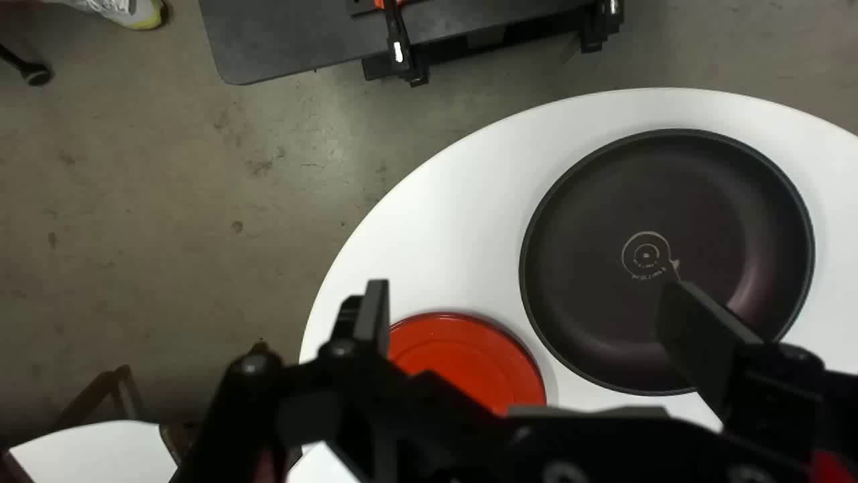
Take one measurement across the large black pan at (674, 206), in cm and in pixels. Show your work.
Real span ~ 30.7 cm
Edge pixels: (537, 332), (791, 184)
Span in the image = sqrt((791 - 537)**2 + (332 - 184)**2) = 294 px
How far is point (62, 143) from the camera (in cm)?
151.0
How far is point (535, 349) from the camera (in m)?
0.653
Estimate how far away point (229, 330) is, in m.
1.620
